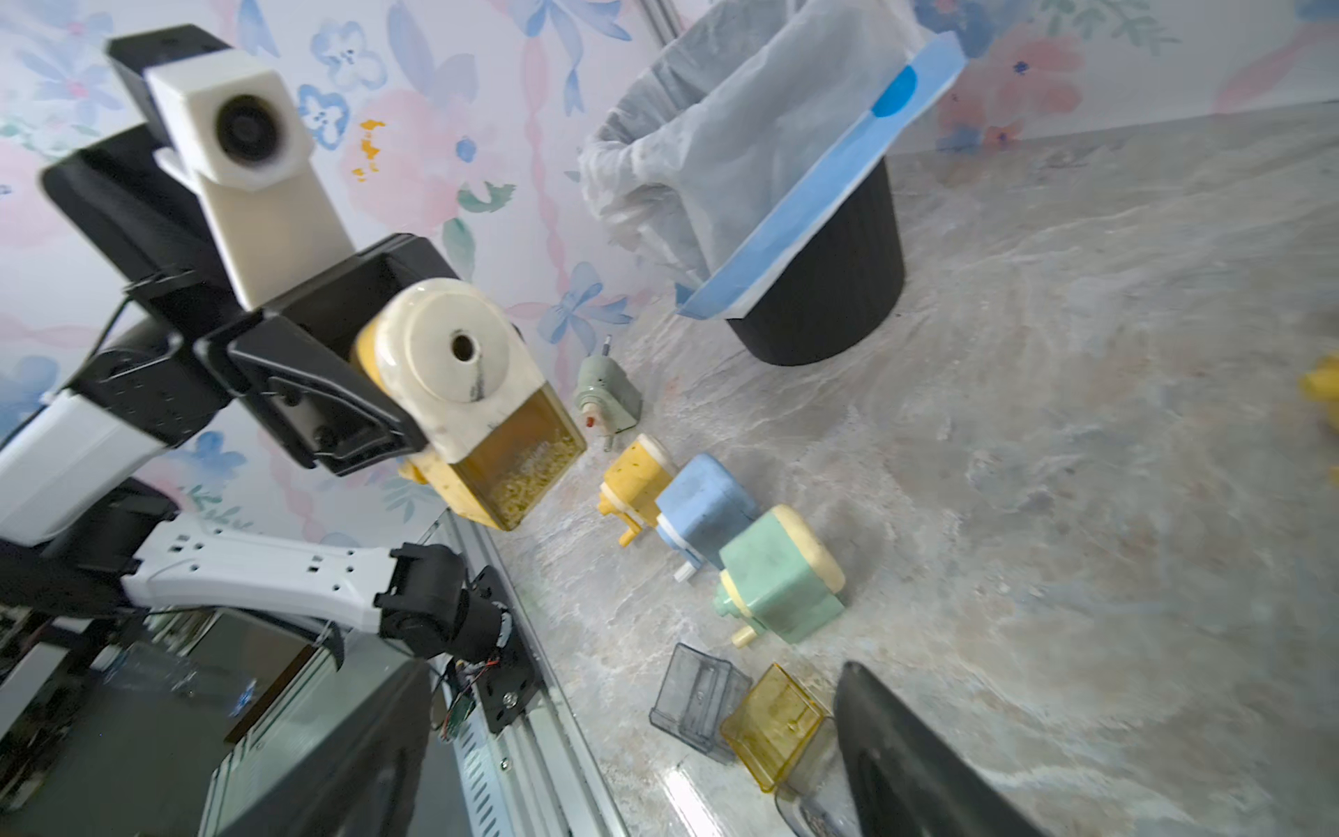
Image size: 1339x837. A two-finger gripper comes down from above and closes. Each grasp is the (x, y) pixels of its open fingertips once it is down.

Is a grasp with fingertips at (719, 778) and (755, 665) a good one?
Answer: Yes

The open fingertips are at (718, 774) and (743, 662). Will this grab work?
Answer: Yes

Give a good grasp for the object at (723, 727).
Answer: [[727, 788], [759, 661]]

